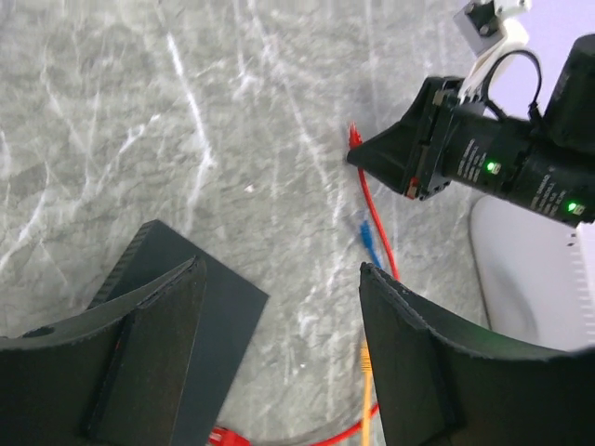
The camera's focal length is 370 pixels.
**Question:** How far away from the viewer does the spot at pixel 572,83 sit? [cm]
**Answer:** Roughly 21.1 cm

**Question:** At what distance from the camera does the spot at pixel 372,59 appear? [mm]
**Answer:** Roughly 453 mm

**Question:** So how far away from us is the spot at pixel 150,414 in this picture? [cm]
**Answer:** Roughly 9.6 cm

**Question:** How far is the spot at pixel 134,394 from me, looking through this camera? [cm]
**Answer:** Roughly 8.6 cm

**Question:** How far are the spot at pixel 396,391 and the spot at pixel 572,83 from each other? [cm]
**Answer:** Roughly 21.9 cm

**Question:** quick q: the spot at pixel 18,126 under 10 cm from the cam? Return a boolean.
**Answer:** False

